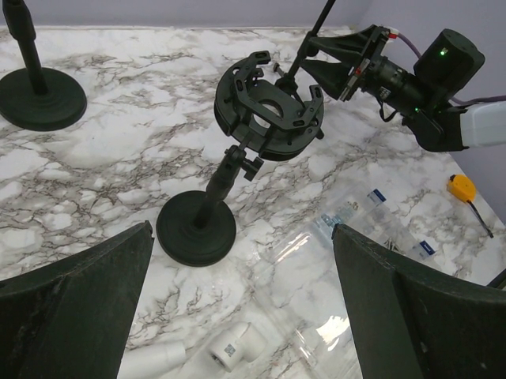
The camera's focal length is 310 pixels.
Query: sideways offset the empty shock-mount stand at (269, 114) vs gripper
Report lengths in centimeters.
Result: right: 1.9
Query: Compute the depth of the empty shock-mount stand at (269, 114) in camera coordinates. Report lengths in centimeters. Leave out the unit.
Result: 27.3
